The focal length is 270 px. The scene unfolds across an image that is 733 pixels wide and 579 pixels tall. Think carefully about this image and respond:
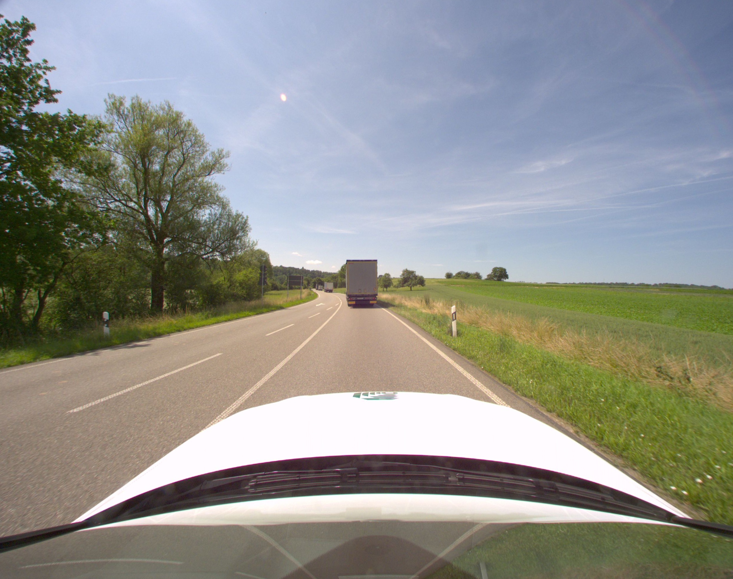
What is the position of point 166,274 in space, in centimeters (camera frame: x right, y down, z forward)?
(-1567, -99, 2096)

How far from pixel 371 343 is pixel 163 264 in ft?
67.5

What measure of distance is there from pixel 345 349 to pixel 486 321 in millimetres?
5026

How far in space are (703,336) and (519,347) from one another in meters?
14.0

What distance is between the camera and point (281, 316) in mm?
16364

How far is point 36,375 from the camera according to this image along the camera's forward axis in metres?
5.33

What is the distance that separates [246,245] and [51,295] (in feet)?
49.7

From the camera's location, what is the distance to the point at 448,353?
256 inches

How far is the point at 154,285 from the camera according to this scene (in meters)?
22.3

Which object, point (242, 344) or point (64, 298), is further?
point (64, 298)

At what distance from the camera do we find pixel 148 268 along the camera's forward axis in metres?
20.0

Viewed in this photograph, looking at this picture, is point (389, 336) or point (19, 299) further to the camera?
point (19, 299)

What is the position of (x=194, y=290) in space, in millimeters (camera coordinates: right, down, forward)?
(-15178, 204, 23488)

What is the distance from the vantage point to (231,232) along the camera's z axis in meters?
24.5

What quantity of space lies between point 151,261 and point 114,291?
3679 mm

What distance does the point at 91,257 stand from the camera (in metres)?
14.7

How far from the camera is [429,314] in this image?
568 inches

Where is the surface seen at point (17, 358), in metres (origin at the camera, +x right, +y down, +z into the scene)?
(-8.24, 1.63, 6.38)

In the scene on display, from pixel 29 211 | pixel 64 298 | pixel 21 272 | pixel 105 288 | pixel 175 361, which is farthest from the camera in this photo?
pixel 105 288

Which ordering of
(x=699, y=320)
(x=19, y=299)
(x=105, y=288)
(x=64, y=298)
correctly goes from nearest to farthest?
(x=19, y=299)
(x=64, y=298)
(x=105, y=288)
(x=699, y=320)

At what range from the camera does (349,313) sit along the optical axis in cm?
1806

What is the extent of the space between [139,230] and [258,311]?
11701 mm
